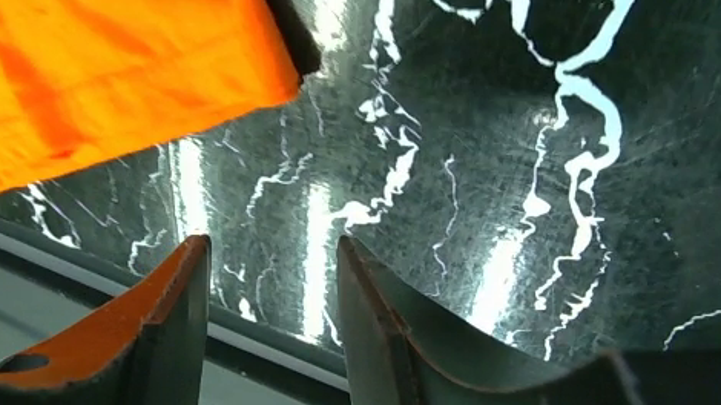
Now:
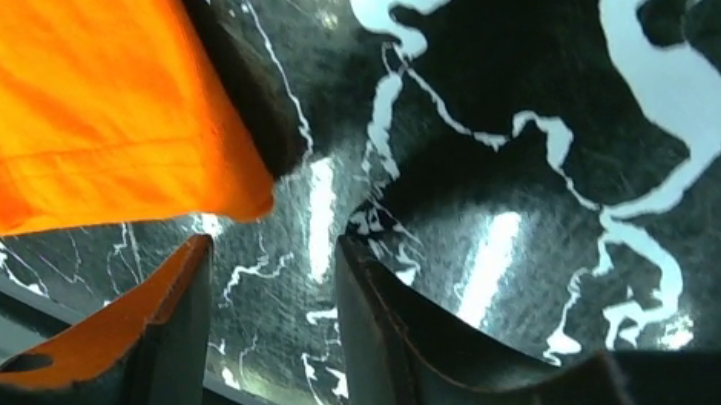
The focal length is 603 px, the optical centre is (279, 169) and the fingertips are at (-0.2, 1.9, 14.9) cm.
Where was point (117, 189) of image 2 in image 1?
[163, 100]
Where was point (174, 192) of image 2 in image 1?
[215, 92]
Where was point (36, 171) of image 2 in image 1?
[91, 95]
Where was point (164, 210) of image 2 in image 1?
[204, 117]
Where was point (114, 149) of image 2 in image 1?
[164, 62]
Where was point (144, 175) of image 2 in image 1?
[189, 84]
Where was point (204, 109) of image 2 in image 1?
[247, 5]
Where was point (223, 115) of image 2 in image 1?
[261, 13]
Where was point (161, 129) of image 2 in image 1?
[209, 30]
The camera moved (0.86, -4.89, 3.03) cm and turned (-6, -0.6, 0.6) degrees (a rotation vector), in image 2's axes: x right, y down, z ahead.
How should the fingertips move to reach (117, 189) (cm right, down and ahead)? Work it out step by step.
In image 1: (163, 100)
Lens distortion: small
Without the rotation = (163, 100) rotated by (6, 0.6, -0.6) degrees = (166, 36)
Disparity in y = 36 − 189 = -153 px
Pixels from centre = 36 − 169 = -133 px
Depth = (focal length × move down − pixels from centre × move ahead) ÷ disparity = (603 × (-4.89) − (-133) × 3.03) ÷ (-153) = (-2948.67 − (-402.99)) ÷ (-153) = -2545.68 ÷ (-153) = 16.6 cm
Right of the camera = (x − centre x) × depth ÷ focal length = (117 − 279) × 16.6 ÷ 603 = -4.5 cm
Down from the camera = (y − centre y) × depth ÷ focal length = (189 − 169) × 16.6 ÷ 603 = 0.6 cm
Offset = (right, down, depth) − fingertips = (-4.5, 0.6, 16.6) − (-0.2, 1.9, 14.9) = (-4.3, -1.3, 1.7) cm
Would the fingertips close on that exact spot? no
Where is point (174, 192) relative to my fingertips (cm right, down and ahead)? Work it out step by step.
In image 1: (215, 92)
Lens distortion: small
Without the rotation = (215, 92) rotated by (6, 0.6, -0.6) degrees = (219, 27)
Disparity in y = 27 − 192 = -165 px
Pixels from centre = 27 − 169 = -142 px
Depth = (focal length × move down − pixels from centre × move ahead) ÷ disparity = (603 × (-4.89) − (-142) × 3.03) ÷ (-165) = (-2948.67 − (-430.26)) ÷ (-165) = -2518.41 ÷ (-165) = 15.3 cm
Right of the camera = (x − centre x) × depth ÷ focal length = (174 − 279) × 15.3 ÷ 603 = -2.7 cm
Down from the camera = (y − centre y) × depth ÷ focal length = (192 − 169) × 15.3 ÷ 603 = 0.6 cm
Offset = (right, down, depth) − fingertips = (-2.7, 0.6, 15.3) − (-0.2, 1.9, 14.9) = (-2.5, -1.3, 0.4) cm
Would the fingertips close on that exact spot? maybe
